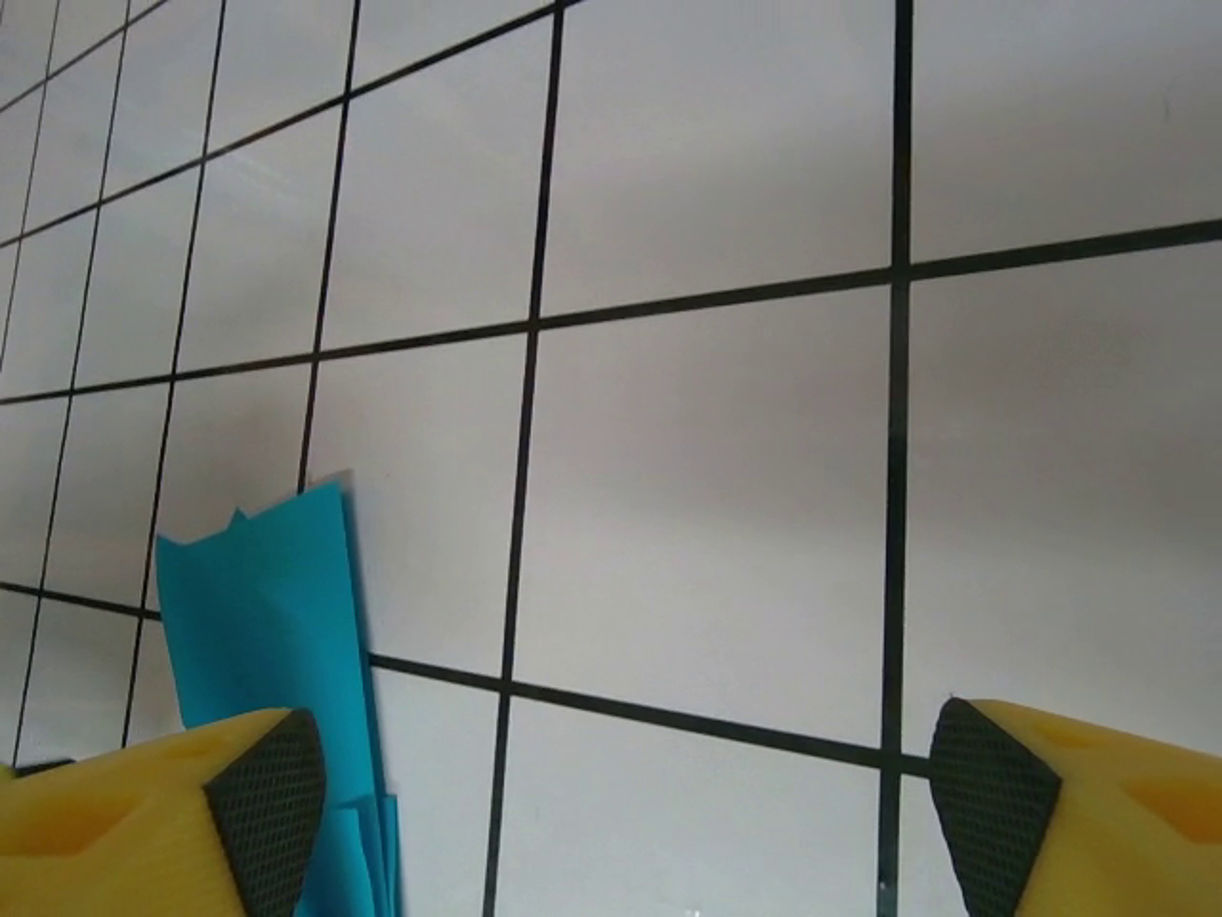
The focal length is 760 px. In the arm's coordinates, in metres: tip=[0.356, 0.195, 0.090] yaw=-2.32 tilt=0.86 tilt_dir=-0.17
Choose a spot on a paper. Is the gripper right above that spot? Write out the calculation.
Paper: at (260, 619)
Where the gripper would land: (828, 699)
Offset right in the picture ≈ -0.192 m
Offset up in the picture ≈ 0.023 m
Picture right, in the arm's axes = (cos(yaw), sin(yaw)) = (cos(-2.32), sin(-2.32)) = (-0.681, -0.732)
Picture up, in the arm's axes = (-sin(yaw), cos(yaw)) = (0.732, -0.681)
Move = offset right × picture right + offset up × picture up = -0.192 × (-0.681, -0.732) + 0.023 × (0.732, -0.681) = (0.148, 0.125) m
Target = tip + move = (0.356, 0.195) + (0.148, 0.125) = (0.504, 0.320) m
Length of the move = √(0.148² + 0.125²) = 0.194 m
Lined up (within 0.02 m)? 0.194 ≥ 0.02, so no
